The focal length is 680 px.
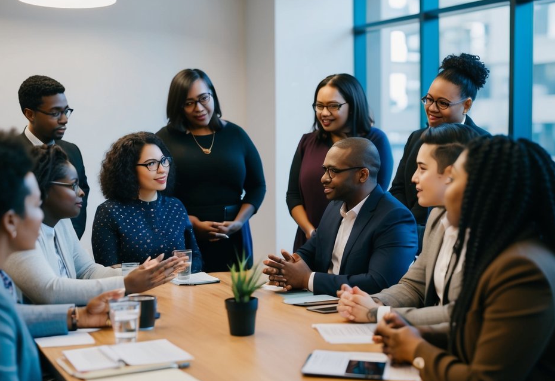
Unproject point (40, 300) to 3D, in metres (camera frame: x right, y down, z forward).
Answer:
(-0.89, 0.41, 2.54)

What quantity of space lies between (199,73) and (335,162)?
1.40m

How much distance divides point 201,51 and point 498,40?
9.16ft

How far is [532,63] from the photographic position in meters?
5.74

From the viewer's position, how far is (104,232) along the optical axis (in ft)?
11.0

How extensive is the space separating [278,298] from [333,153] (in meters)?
0.71

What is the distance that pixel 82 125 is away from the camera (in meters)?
6.15

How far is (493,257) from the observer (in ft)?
6.13

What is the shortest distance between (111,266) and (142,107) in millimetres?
3397

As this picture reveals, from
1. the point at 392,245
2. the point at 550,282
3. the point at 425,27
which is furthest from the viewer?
the point at 425,27

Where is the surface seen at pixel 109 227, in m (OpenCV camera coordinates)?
(-0.84, 0.19, 3.37)

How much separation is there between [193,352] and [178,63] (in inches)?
192

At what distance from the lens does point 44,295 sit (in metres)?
2.53

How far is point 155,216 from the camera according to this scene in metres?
3.52

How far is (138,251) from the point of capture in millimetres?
3407

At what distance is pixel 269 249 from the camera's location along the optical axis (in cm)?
692

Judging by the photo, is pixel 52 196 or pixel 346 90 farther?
pixel 346 90

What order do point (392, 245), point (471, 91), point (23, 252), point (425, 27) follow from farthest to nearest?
point (425, 27) → point (471, 91) → point (392, 245) → point (23, 252)

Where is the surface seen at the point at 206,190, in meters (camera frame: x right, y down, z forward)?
(-0.45, 0.00, 4.26)

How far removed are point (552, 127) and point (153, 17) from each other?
3.72 meters

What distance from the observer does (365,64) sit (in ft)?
23.5

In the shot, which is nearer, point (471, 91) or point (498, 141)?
point (498, 141)

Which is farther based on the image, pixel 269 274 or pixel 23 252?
pixel 269 274
